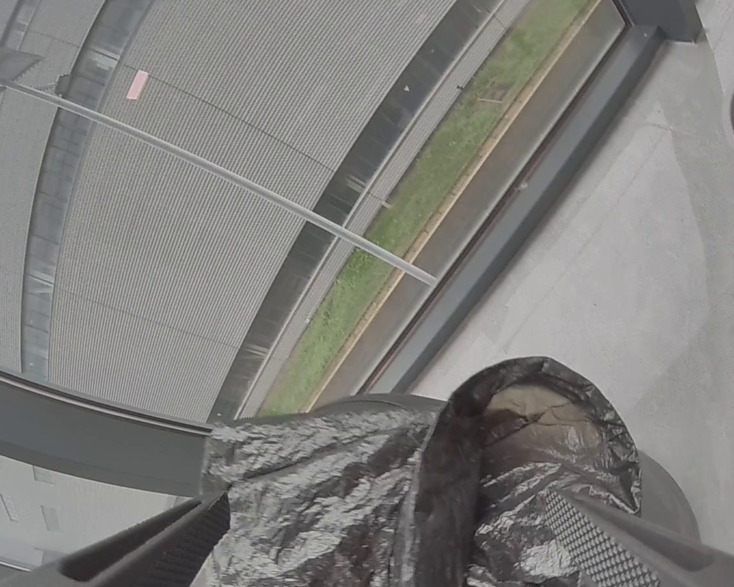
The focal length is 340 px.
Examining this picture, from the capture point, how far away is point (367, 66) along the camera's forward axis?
19.85 inches

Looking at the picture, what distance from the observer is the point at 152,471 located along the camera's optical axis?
23.75 inches

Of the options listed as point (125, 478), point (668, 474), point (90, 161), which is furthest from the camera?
point (125, 478)

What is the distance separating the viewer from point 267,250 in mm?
605

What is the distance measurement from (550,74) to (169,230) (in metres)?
0.79

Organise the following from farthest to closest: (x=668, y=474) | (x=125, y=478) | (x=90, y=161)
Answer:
1. (x=125, y=478)
2. (x=90, y=161)
3. (x=668, y=474)

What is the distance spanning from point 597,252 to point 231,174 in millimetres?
641

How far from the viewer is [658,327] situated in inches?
15.64

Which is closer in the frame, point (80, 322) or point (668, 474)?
point (668, 474)

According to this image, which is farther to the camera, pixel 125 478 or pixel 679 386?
pixel 125 478

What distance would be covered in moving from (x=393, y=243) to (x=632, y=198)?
0.47m

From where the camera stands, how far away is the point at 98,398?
2.059 ft

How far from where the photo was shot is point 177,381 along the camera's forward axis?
26.69 inches

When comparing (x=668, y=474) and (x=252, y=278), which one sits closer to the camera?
(x=668, y=474)

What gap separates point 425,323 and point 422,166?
0.34 m

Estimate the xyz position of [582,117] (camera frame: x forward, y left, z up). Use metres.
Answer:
(0.591, -0.443, 0.381)

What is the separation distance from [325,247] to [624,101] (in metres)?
0.70

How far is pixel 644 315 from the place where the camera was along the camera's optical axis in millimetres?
421

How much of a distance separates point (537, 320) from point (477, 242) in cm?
22.2

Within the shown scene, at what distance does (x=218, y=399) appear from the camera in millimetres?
756

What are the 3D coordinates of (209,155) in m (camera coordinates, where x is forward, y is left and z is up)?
(0.499, 0.252, 0.224)

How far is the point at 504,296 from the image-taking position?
2.171 feet

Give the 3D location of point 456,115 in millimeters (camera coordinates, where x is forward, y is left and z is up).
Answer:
(585, -163, 336)
